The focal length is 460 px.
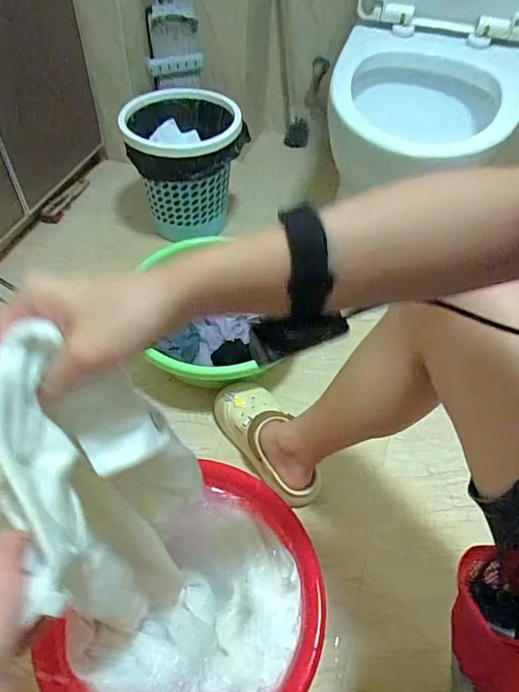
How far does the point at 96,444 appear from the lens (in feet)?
1.002

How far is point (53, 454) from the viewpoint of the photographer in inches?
10.65

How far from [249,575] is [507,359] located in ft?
1.406

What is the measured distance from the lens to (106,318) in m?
0.257

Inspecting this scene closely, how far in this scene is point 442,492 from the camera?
0.800 meters

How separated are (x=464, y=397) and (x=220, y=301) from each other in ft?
1.014

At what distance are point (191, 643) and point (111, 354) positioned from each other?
0.479 meters

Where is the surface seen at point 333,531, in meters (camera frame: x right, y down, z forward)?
(0.123, 0.310, 0.746)

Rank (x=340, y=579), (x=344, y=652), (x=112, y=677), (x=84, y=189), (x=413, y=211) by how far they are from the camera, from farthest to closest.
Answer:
(x=84, y=189)
(x=340, y=579)
(x=344, y=652)
(x=112, y=677)
(x=413, y=211)

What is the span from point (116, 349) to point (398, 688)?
0.651 m

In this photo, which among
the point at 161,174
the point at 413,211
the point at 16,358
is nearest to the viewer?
the point at 16,358

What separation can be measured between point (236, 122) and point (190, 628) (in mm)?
939

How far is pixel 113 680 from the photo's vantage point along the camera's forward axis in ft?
1.717

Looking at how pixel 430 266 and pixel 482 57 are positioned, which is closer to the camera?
pixel 430 266

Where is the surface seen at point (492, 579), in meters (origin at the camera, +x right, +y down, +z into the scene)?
(0.189, 0.191, 0.370)

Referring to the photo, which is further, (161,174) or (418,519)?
(161,174)

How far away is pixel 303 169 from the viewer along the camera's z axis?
1414mm

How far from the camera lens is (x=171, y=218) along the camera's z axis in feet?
3.592

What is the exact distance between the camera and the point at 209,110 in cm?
109.6

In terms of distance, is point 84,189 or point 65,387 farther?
point 84,189

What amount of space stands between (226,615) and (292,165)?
1.214 m

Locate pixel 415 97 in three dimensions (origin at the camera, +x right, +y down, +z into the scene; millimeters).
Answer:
(322, -513, 1004)

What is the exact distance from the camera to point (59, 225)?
1141mm
